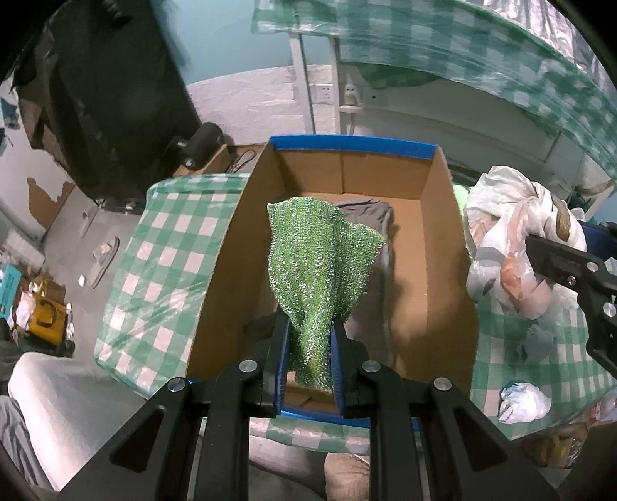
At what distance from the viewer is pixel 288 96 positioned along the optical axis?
772mm

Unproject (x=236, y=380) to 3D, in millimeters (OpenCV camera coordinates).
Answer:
(-24, 40, 69)

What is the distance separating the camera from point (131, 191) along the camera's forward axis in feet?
2.50

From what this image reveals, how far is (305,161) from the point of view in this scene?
322 mm

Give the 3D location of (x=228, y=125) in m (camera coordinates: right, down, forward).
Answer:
(-0.370, -0.632, 0.941)

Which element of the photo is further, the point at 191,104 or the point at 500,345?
the point at 191,104

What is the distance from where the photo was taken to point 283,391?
3.02 inches

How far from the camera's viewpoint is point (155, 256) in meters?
0.37

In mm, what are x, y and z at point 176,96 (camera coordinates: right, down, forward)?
(-570, -707, 727)

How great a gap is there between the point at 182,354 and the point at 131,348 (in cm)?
10.5

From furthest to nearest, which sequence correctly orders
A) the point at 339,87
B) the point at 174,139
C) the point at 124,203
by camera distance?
the point at 124,203, the point at 174,139, the point at 339,87

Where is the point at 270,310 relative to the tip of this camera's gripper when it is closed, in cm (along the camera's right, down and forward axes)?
(-4.7, 3.0, 16.7)

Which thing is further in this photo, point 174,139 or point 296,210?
point 174,139

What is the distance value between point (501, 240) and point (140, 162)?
1032 millimetres

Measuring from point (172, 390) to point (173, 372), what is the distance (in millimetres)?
280

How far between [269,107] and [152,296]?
2.829 feet

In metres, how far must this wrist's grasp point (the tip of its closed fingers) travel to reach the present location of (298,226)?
0.05

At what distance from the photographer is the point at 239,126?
0.94 meters

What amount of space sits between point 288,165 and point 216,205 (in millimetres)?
159

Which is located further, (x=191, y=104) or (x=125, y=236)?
(x=125, y=236)

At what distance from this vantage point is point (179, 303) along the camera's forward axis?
32.7 centimetres

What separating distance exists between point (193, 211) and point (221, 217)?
0.07m

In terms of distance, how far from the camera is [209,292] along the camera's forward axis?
0.656 feet

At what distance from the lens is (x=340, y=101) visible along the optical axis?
2.377ft

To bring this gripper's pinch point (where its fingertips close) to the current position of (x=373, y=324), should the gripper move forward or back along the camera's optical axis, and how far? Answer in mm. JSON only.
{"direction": "forward", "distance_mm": 113}

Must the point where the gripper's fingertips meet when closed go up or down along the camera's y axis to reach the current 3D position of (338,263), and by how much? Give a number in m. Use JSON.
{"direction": "up", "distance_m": 0.033}

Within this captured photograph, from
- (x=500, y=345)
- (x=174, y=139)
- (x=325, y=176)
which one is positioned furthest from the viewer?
(x=174, y=139)
